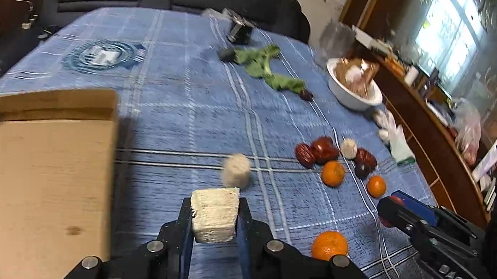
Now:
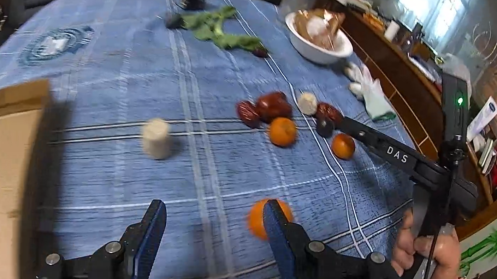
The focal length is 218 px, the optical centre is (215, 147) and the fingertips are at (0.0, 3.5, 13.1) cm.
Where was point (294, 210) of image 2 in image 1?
[342, 241]
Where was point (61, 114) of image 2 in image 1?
[122, 132]
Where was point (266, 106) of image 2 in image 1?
[321, 150]
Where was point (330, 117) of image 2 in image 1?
[367, 161]
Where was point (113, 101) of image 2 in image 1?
[181, 128]
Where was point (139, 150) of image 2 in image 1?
[213, 181]
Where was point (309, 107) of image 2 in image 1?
[350, 152]
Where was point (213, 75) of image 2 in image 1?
[271, 115]
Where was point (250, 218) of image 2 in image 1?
[312, 247]
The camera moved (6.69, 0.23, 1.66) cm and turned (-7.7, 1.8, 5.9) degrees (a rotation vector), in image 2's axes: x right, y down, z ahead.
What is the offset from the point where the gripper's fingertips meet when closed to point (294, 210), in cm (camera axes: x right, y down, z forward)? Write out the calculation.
Same point in image 1: (342, 241)
Lens distortion: too large to triangulate
Estimated depth ~ 19.1 cm
Right of the camera ~ 7.5 cm
Down from the camera ~ 6.0 cm
Offset = (right, down, depth) - fingertips = (7.5, 6.0, 19.1) - (0.0, 3.5, 13.1) = (7.5, 2.5, 6.0) cm
Is that point where the fingertips would close? no
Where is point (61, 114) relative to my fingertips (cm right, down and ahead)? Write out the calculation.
Same point in image 1: (122, 132)
Lens distortion: too large to triangulate
Estimated depth ~ 20.2 cm
Right of the camera ~ -17.7 cm
Down from the camera ~ -3.7 cm
Offset = (right, down, depth) - fingertips = (-17.7, -3.7, 20.2) - (0.0, 3.5, 13.1) = (-17.7, -7.2, 7.1) cm
Is that point where the fingertips would close? no
